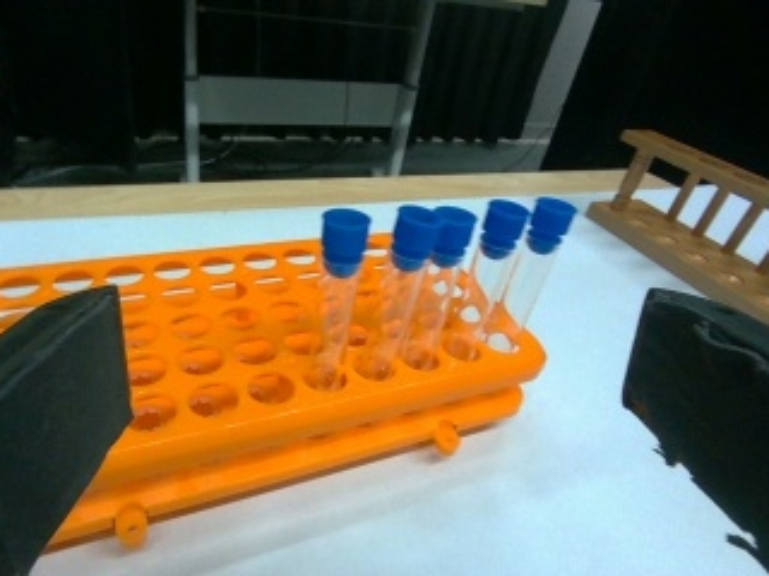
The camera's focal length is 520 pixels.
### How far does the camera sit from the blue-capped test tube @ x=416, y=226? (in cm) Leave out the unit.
17.3

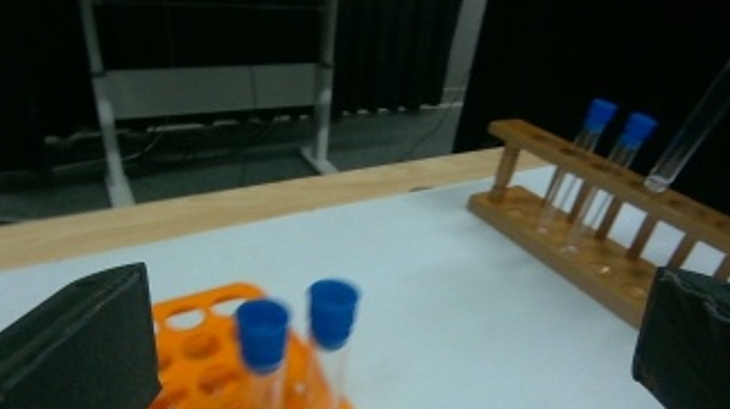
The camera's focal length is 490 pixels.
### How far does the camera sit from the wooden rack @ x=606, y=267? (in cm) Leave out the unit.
38.1

